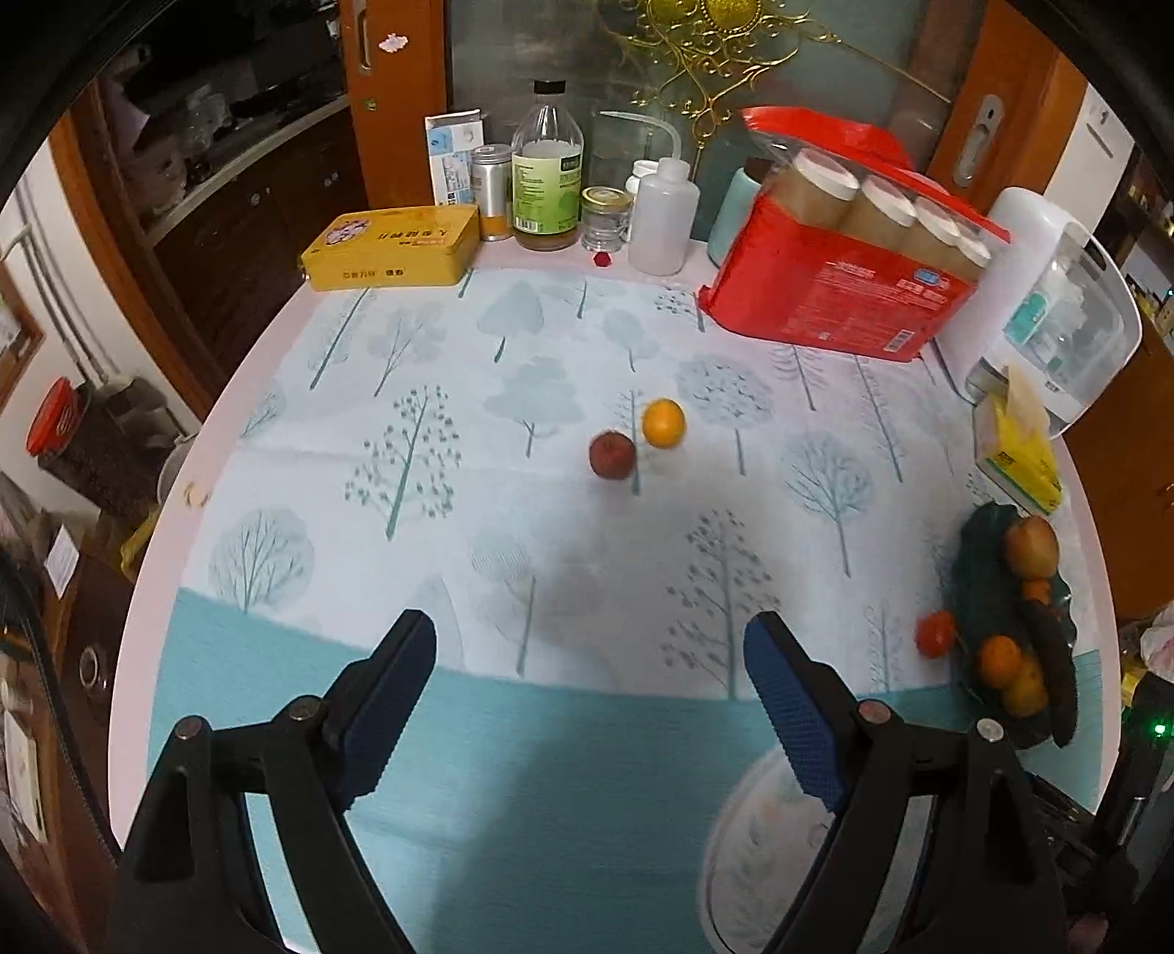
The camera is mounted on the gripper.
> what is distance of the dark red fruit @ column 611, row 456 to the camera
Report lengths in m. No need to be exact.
I'd say 0.29 metres.
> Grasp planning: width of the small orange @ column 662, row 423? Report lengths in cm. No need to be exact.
3 centimetres wide.
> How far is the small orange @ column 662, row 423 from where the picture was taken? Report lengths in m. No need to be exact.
That's 0.31 metres.
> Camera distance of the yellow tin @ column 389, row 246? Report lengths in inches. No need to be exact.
The yellow tin @ column 389, row 246 sits about 15 inches away.
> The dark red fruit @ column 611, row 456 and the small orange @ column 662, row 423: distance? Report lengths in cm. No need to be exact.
I get 5 centimetres.
